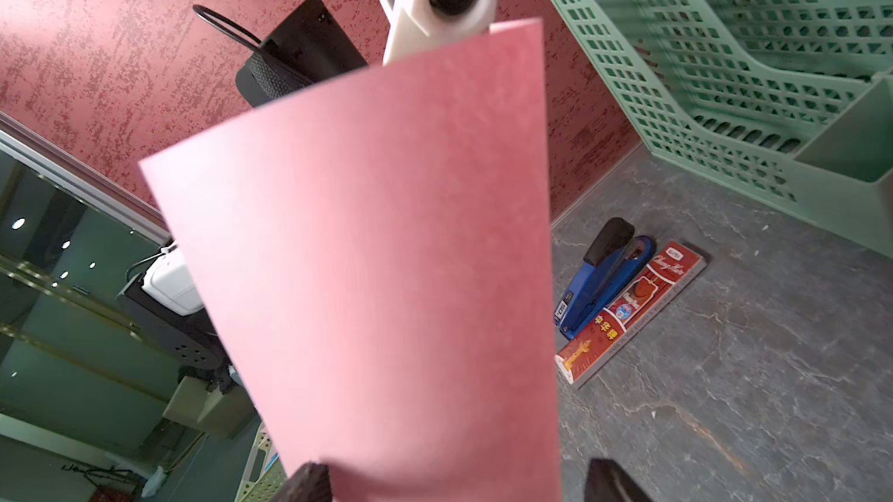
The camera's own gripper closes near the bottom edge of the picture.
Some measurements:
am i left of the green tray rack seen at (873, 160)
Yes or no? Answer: yes
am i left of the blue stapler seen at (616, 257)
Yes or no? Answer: yes
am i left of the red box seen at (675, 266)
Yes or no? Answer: yes
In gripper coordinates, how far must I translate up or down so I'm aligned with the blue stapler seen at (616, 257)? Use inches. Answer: The up/down move of the end effector in its own frame that lines it up with the blue stapler seen at (616, 257) is 4.8 inches down.
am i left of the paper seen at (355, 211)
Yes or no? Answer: no
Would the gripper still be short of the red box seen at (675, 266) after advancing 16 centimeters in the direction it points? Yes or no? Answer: yes
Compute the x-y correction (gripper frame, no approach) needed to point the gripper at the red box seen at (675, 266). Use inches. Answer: Aligning the claw with the red box seen at (675, 266) in the gripper's frame takes 9.7 inches right and 4.5 inches down.
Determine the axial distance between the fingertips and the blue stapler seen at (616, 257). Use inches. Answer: Along the tool axis, the blue stapler seen at (616, 257) sits beyond the tool tip by 14.6 inches.
